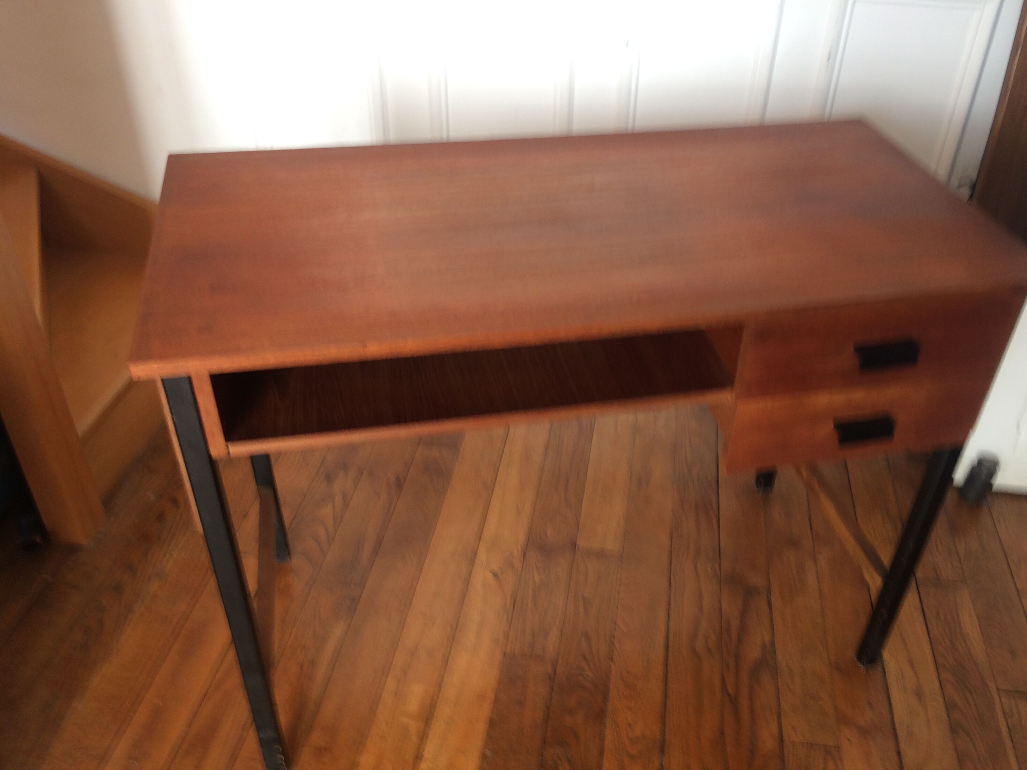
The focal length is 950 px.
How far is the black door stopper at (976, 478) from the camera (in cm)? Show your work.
Edge pixels: (994, 455), (967, 502)
Actual size ≈ 11.0 cm
Size in the image = √((994 − 967)² + (502 − 455)²) = 54 px
Depth = focal length × actual size / size in the image = 950 × 11.0 / 54 = 193.5 cm
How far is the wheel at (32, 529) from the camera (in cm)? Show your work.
Edge pixels: (28, 511), (33, 551)
Actual size ≈ 7.2 cm
Size in the image = √((33 − 28)² + (551 − 511)²) = 40 px
Depth = focal length × actual size / size in the image = 950 × 7.2 / 40 = 171.0 cm
